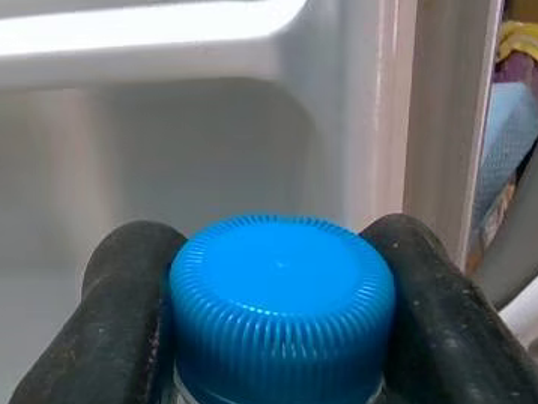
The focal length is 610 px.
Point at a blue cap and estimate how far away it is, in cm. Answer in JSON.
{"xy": [284, 301], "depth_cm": 7.4}
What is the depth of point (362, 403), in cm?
7.8
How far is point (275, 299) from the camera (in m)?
0.074
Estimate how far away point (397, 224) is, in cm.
9.7
